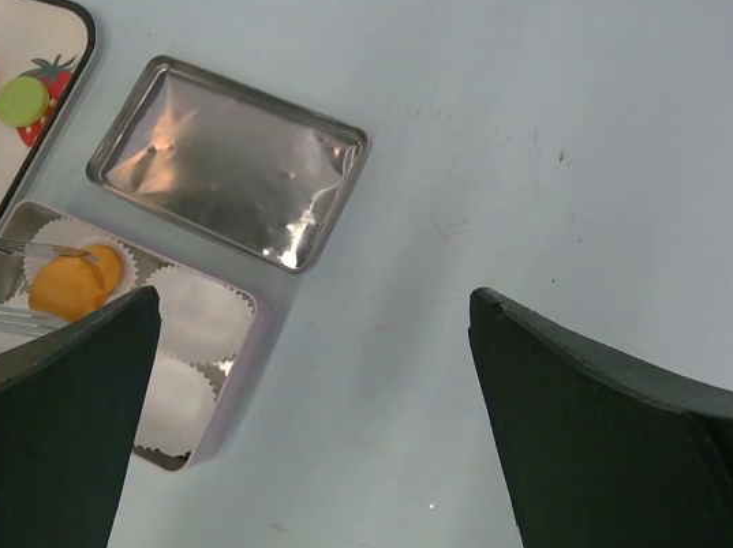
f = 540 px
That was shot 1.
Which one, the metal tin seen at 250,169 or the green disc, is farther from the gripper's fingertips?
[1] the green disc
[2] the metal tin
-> [1] the green disc
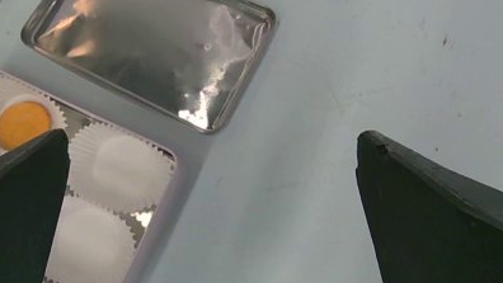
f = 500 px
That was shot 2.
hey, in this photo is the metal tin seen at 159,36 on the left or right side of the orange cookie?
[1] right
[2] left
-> [1] right
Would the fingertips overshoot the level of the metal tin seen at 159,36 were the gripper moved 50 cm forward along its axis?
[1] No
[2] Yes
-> [2] Yes
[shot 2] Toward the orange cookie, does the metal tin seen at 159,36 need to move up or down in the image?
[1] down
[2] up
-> [1] down
